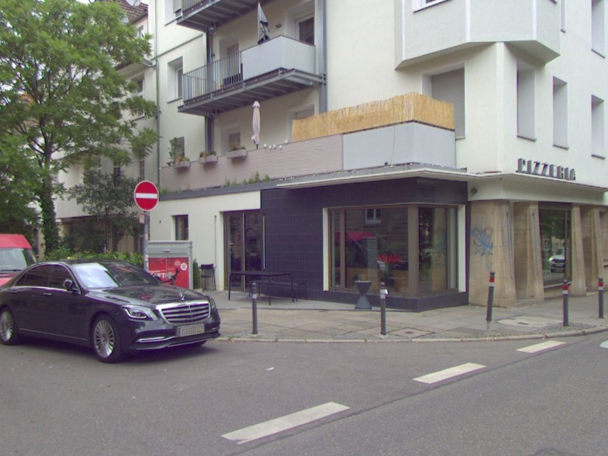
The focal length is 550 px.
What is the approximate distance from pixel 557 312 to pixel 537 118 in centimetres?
520

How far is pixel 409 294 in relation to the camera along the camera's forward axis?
42.8 ft

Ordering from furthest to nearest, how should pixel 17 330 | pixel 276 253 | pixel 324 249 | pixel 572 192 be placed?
pixel 572 192 → pixel 276 253 → pixel 324 249 → pixel 17 330

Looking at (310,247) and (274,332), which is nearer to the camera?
(274,332)

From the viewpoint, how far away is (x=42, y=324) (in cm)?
861

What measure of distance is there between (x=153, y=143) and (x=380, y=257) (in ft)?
36.3

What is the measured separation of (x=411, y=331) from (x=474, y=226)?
6.23 meters

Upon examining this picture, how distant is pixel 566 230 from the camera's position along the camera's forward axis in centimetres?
1778

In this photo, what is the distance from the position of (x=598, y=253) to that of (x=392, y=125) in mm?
10047

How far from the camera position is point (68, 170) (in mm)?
29914

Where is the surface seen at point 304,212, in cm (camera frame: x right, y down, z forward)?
(-3, -39, 1494)

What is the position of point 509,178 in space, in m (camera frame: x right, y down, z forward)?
(4.85, -1.13, 14.12)

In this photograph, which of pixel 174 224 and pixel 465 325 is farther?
pixel 174 224

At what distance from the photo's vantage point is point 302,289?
15.0 m

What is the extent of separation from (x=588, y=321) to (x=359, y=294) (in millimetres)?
4687

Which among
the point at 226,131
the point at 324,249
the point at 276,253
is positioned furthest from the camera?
the point at 226,131

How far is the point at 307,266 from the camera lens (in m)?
14.9

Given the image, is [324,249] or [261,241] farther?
[261,241]

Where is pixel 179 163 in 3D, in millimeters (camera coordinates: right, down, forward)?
(-4378, -2179, 18957)

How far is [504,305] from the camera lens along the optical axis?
14.0m

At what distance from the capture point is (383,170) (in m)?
12.7

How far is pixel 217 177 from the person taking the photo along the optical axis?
58.8 feet

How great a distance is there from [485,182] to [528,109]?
9.13 ft
